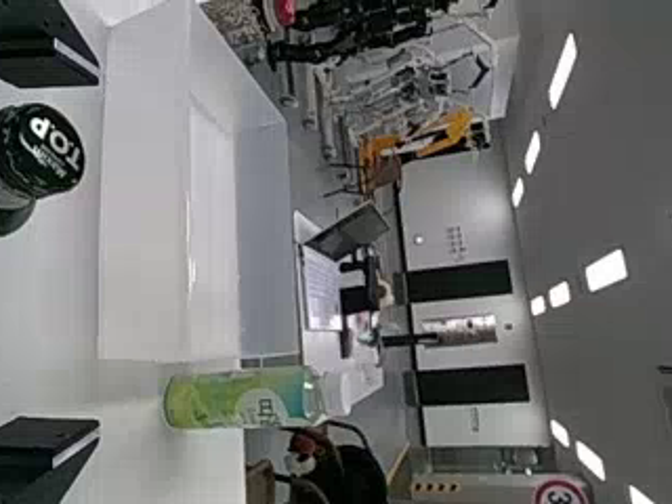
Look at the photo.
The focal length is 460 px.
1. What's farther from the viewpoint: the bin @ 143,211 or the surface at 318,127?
the surface at 318,127
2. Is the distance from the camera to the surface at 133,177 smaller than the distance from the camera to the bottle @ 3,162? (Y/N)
N.
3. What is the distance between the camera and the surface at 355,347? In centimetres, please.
That's 178.6 centimetres.
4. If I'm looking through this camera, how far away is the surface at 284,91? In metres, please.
It's about 3.495 metres away.
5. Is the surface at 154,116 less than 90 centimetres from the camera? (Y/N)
Y.
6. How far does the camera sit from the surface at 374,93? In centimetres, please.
I'd estimate 479.9 centimetres.
